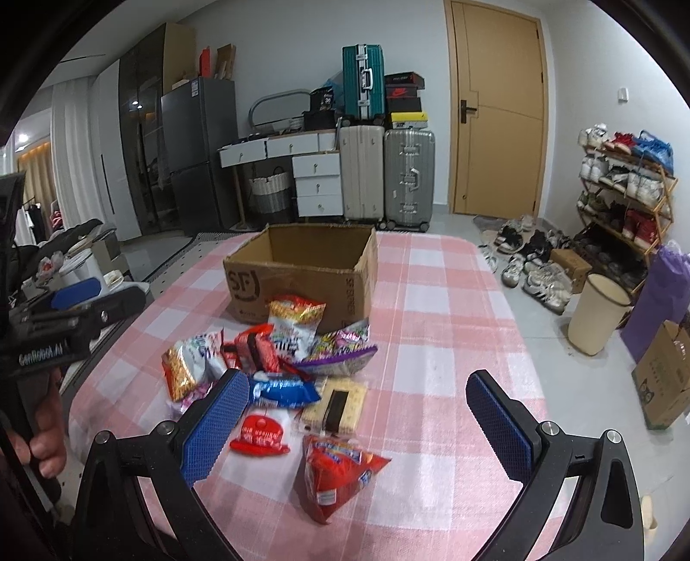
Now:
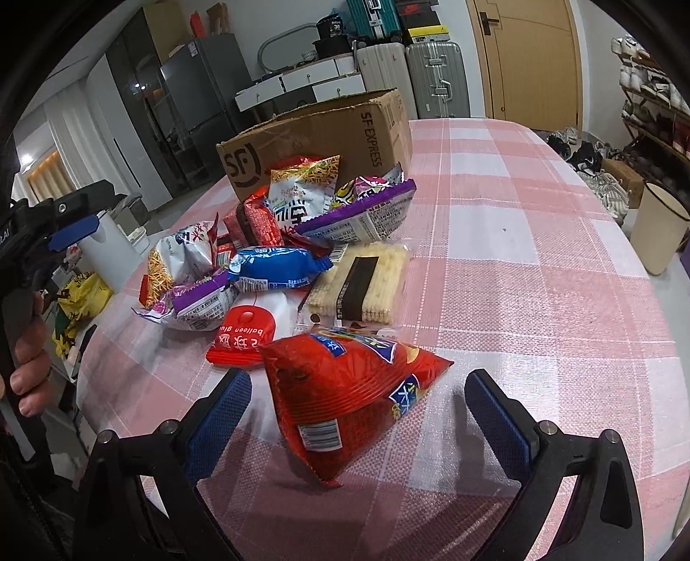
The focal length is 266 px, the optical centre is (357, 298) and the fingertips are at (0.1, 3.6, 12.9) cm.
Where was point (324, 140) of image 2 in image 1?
[315, 288]
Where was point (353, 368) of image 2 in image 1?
[343, 467]
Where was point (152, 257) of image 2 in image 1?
[175, 360]
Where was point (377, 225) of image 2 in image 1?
[349, 368]
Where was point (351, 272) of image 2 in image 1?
[331, 400]
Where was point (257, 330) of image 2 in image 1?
[272, 434]
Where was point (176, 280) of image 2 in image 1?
[198, 383]
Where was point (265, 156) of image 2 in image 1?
[265, 285]
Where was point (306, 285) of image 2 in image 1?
[302, 407]
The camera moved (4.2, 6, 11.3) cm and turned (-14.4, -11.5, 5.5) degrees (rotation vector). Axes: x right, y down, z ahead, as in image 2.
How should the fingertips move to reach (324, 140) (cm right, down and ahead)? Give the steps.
In image 1: (315, 288)
Lens distortion: too large to triangulate
Depth by eye: about 23.1 cm
Right of the camera: about -3.3 cm
Down from the camera: about -15.9 cm
Offset = (right, down, depth) - fingertips = (-3.3, -15.9, 23.1) - (0.1, 3.6, 12.9) = (-3.4, -19.5, 10.2) cm
Between the fingers? no
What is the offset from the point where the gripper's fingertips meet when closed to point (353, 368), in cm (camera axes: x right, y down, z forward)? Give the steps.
In image 1: (343, 467)
Lens distortion: noticeable, but triangulation still works here
Without the rotation = (343, 467) rotated by (14.4, 11.5, -5.5) degrees = (407, 384)
Parallax in x = 407 - 353 = 54 px
Pixels from centre = 407 - 357 = 50 px
Depth = (focal length * move right - pixels from centre * move ahead) / parallax = (266 * 4.2 - 50 * 11.3) / 54 = (1117.2 - 565) / 54 = 552.2 / 54 = 10.2 cm
Right of the camera = (x - centre x) * depth / focal length = (353 - 357) * 10.2 / 266 = -0.2 cm
Down from the camera = (y - centre y) * depth / focal length = (368 - 298) * 10.2 / 266 = 2.7 cm
Offset = (right, down, depth) - fingertips = (-0.2, 2.7, 10.2) - (0.1, 3.6, 12.9) = (-0.3, -0.9, -2.7) cm
Between the fingers? maybe
